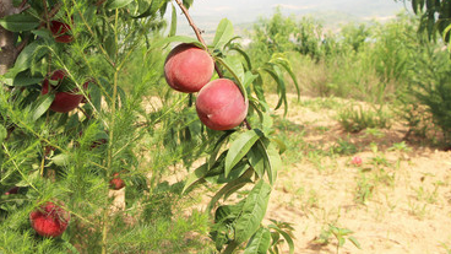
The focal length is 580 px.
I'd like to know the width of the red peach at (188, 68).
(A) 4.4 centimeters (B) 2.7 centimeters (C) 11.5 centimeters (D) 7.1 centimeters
D
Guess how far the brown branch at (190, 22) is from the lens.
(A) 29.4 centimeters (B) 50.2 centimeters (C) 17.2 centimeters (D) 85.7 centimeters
D
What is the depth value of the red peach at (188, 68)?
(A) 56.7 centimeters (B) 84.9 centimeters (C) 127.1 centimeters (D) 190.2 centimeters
B
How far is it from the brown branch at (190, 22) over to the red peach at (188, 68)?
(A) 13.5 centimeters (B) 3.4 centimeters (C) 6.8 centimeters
C
